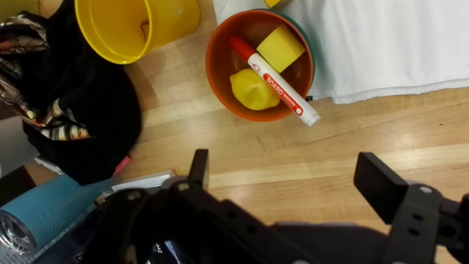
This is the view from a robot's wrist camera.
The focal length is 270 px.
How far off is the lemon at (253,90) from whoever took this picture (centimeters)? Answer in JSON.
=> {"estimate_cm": 29.8}
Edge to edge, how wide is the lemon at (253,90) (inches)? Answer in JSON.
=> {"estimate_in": 2.2}
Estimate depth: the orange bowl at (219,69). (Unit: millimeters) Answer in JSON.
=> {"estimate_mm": 319}
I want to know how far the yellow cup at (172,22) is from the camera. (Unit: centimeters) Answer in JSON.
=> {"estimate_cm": 28.0}
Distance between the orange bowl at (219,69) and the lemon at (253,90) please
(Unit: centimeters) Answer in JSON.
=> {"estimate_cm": 5.2}
